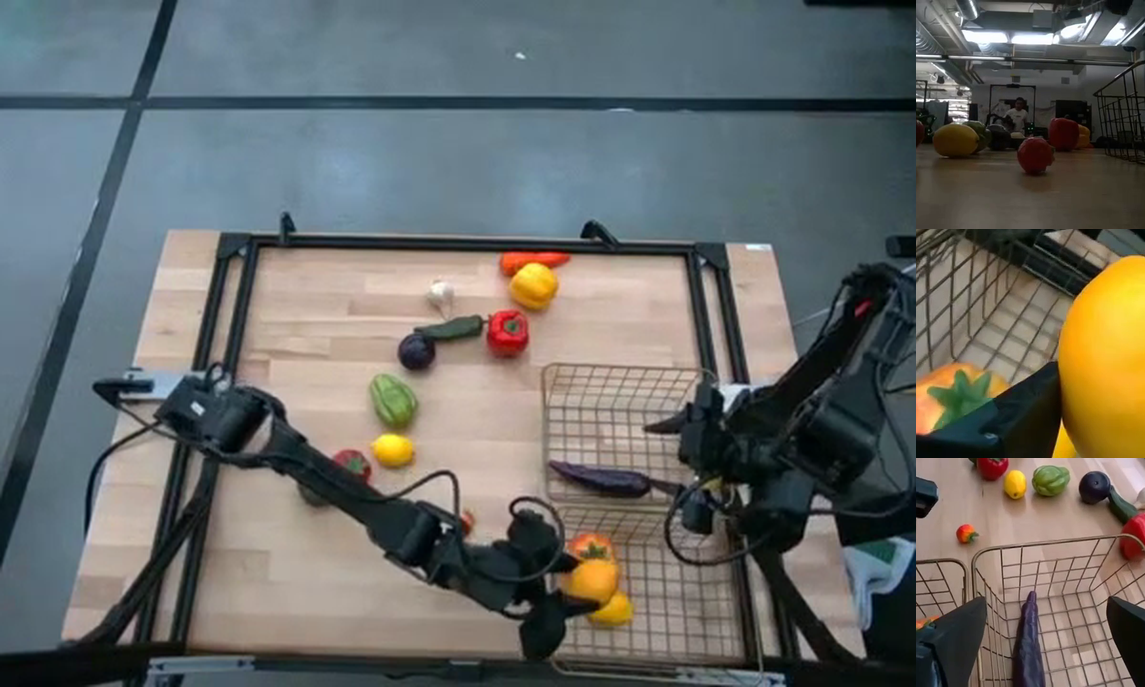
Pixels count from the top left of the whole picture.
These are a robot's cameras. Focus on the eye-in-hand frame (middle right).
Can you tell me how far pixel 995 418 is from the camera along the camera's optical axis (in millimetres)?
73

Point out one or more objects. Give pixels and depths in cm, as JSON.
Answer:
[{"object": "yellow lemon", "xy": [1144, 374], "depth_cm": 8.3}, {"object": "orange pepper", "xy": [950, 407], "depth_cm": 20.4}]

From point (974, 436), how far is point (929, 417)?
147mm

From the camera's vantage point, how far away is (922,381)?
8.58 inches

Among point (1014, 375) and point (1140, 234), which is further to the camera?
point (1140, 234)

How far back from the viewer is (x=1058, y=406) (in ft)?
0.338

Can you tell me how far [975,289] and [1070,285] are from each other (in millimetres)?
116

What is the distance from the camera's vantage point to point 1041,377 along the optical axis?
9.7 centimetres

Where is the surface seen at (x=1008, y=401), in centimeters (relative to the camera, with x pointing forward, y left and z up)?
(8.1, 0.5, -1.4)

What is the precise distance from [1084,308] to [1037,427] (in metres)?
0.038

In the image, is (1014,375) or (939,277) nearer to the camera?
(1014,375)

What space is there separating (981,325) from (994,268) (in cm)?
9.1

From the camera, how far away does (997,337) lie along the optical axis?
32.5 cm

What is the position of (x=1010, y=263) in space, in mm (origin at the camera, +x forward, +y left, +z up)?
(391, 22, 97)

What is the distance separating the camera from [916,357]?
28.4 cm

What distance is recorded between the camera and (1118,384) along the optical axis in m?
0.086

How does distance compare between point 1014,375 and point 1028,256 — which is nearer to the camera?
point 1014,375

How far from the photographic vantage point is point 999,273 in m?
0.374
